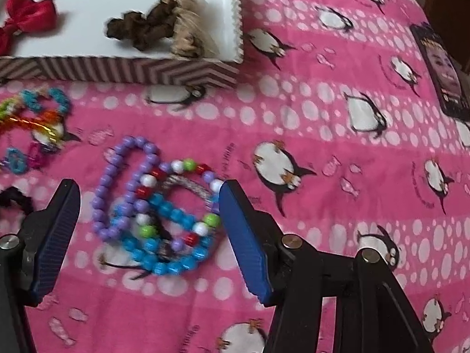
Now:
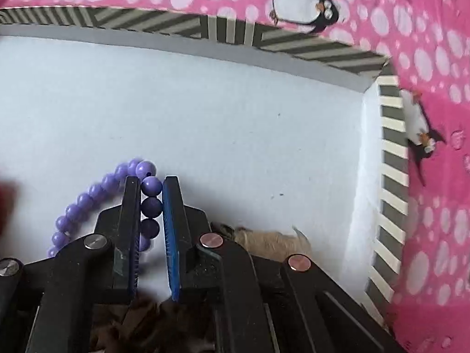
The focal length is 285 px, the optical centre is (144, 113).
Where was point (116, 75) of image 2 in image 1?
out of view
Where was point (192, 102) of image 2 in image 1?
out of view
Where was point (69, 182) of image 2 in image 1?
[93, 3]
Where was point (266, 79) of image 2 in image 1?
out of view
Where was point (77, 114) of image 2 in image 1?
out of view
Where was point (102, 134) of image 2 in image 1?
out of view
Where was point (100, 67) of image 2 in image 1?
out of view
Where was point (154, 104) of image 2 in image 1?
out of view
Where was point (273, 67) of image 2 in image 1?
out of view
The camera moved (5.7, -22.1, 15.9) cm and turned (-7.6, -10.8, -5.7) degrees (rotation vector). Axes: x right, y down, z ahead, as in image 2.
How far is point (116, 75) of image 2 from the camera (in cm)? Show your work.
In image 1: out of view, so can't triangulate
Depth: about 18.1 cm
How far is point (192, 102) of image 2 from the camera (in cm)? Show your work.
In image 1: out of view, so can't triangulate
Depth: about 16.0 cm
